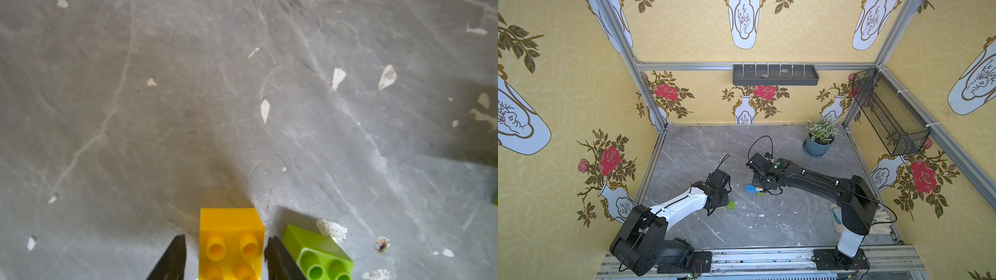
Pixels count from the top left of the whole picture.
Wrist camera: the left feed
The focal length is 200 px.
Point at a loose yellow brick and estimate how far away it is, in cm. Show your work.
Location: (230, 249)
Opposite edges: (199, 249), (263, 251)
Apparent size = √((263 − 199)² + (251 − 249)²) = 64 px
Actual size ≈ 3.0 cm
Depth = focal length × actual size ÷ apparent size = 200 × 3.0 ÷ 64 = 9.4 cm
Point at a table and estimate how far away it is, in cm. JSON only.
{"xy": [121, 85], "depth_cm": 9.9}
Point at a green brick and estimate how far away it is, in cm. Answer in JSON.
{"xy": [319, 258], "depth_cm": 10.2}
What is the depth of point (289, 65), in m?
0.106
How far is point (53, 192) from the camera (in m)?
0.103
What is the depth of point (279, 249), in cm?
8.3
